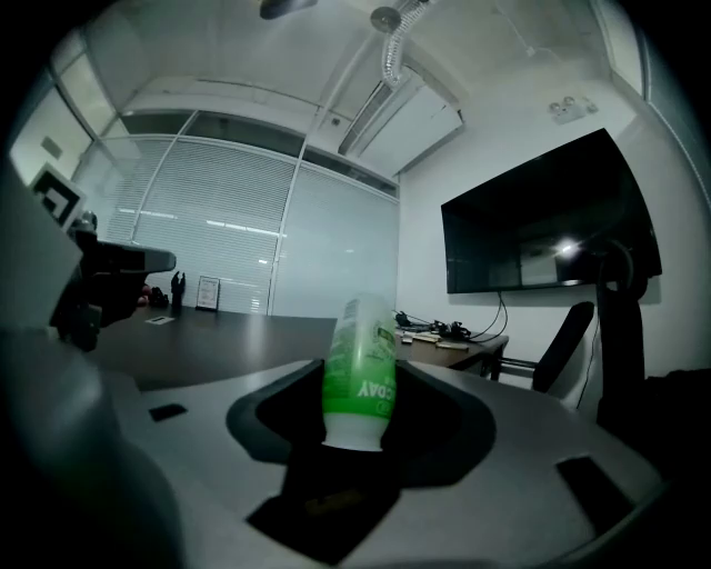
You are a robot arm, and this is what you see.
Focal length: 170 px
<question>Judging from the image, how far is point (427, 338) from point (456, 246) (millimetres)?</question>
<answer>701</answer>
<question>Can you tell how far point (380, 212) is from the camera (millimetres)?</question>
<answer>1844</answer>
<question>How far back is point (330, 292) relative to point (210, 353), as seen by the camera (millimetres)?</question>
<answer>1146</answer>
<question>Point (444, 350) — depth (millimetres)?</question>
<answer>645</answer>
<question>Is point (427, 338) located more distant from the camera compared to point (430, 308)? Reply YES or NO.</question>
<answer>NO</answer>
